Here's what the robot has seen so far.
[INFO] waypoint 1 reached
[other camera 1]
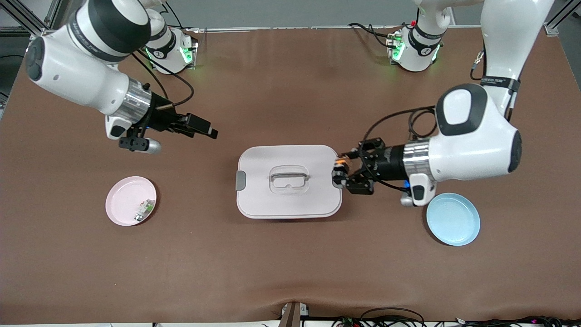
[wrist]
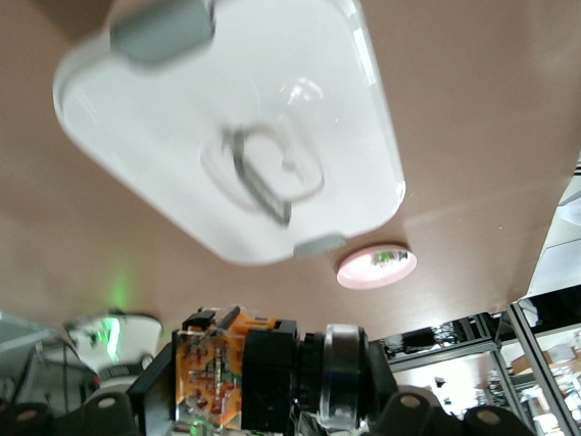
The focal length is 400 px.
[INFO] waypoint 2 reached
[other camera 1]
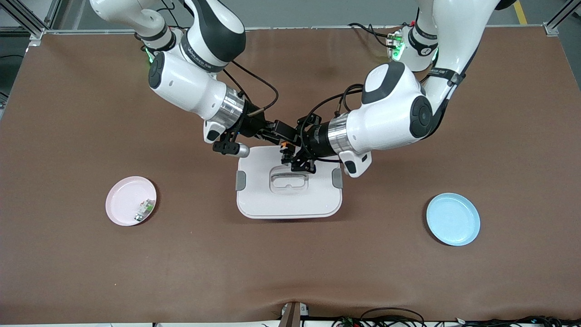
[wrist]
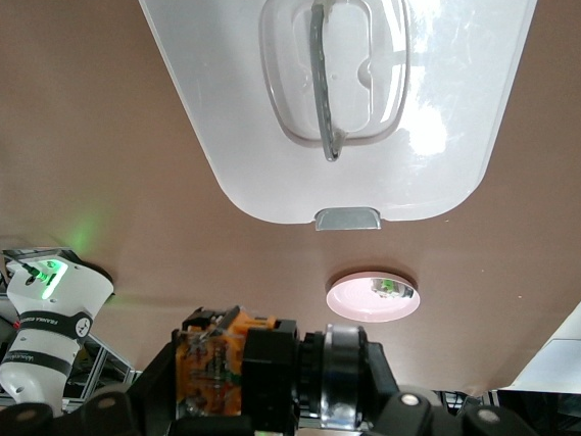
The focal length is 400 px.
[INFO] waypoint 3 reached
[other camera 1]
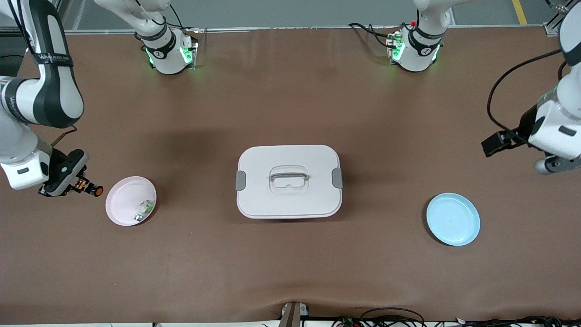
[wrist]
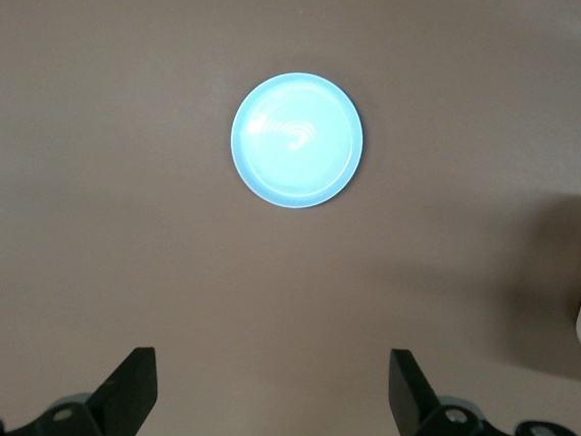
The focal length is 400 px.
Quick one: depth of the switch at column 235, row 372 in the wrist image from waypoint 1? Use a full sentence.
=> The image puts the switch at column 235, row 372 in the wrist image from waypoint 1 at a depth of 0.134 metres.
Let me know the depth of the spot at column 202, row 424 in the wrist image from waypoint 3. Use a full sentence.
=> The camera sees the spot at column 202, row 424 in the wrist image from waypoint 3 at a depth of 0.658 metres.
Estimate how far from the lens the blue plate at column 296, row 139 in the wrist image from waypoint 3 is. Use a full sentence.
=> The blue plate at column 296, row 139 in the wrist image from waypoint 3 appears at a camera distance of 0.563 metres.
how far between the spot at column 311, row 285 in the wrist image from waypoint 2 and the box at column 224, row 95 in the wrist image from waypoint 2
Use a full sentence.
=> The spot at column 311, row 285 in the wrist image from waypoint 2 and the box at column 224, row 95 in the wrist image from waypoint 2 sit about 0.557 metres from each other.
